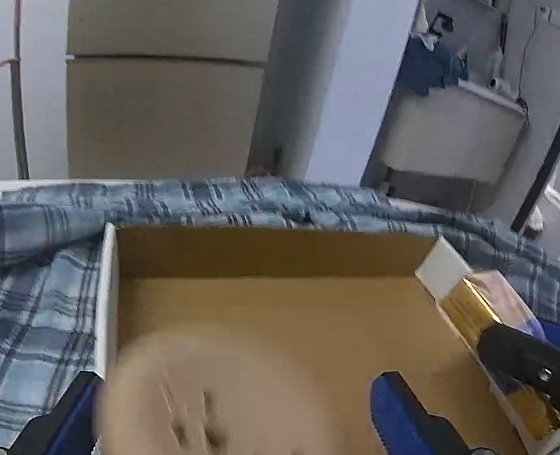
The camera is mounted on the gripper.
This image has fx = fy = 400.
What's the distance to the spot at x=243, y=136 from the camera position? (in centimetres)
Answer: 113.9 cm
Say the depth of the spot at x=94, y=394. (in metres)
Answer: 0.094 m
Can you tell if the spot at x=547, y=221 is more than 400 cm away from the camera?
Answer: no
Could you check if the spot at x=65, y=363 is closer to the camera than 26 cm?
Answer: yes
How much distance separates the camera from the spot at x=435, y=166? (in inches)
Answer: 62.7 in
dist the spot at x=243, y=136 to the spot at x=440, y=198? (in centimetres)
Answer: 161.1 cm
